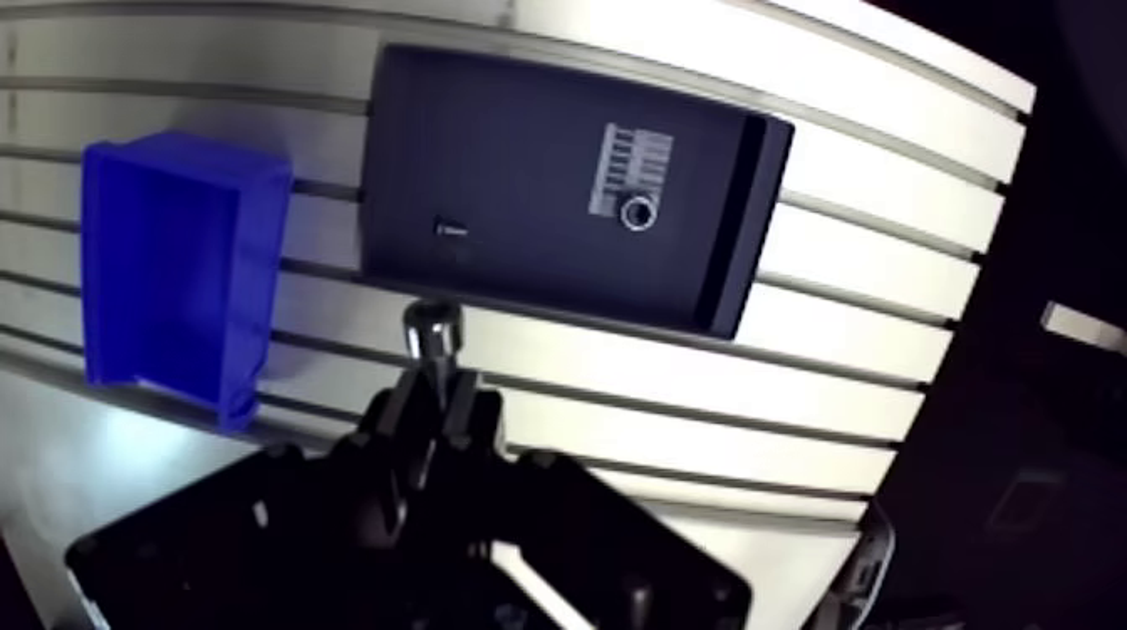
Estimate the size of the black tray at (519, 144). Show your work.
Real size ≈ 20.9 cm
Edge pixels: (366, 157), (767, 223)
Size in the image = √((767 - 366)² + (223 - 157)²) = 406 px
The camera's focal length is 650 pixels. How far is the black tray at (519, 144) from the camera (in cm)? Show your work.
Depth = focal length · real size / size in the image = 650 · 20.9 / 406 = 33.5 cm
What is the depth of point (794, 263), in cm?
36.1
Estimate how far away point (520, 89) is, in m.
0.315
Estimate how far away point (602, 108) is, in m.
0.318
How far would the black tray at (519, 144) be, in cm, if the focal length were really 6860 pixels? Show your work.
Depth = focal length · real size / size in the image = 6860 · 20.9 / 406 = 353.1 cm
